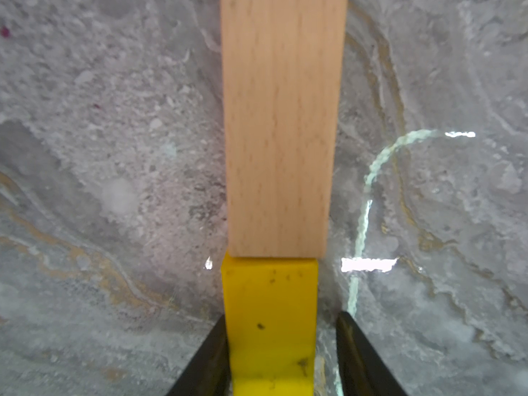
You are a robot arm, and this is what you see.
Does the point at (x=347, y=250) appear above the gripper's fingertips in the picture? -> Yes
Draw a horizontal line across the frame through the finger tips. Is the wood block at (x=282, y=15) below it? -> No
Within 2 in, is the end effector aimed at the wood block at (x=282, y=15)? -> No
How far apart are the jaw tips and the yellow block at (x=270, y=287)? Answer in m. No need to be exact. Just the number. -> 0.03
